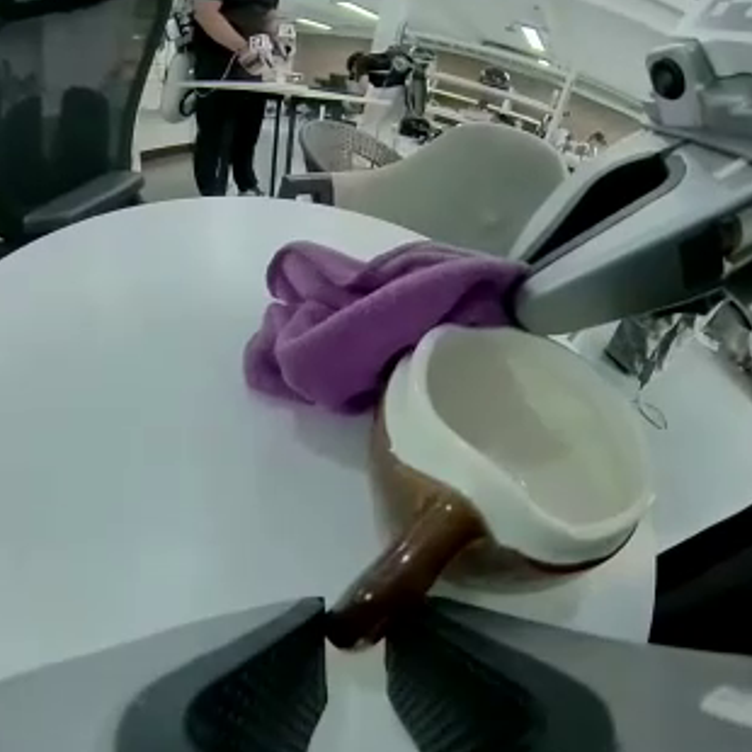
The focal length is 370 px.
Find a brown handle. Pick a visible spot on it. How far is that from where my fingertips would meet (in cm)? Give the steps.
Where the fingertips would meet: at (374, 591), depth ~ 11.0 cm
Brown handle: at (445, 527), depth ~ 9.7 cm
Ahead = object depth - fingertip depth = 9.7 - 11.0 = -1.3 cm
Right of the fingertips ~ 1.8 cm
Down from the fingertips ~ -2.4 cm
Total distance = sqrt(ahead**2 + right**2 + down**2) = sqrt((-1.3)**2 + 1.8**2 + (-2.4)**2) = 3.3 cm
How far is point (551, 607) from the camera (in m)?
0.14
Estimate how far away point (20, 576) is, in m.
0.11
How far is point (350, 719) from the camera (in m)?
0.11
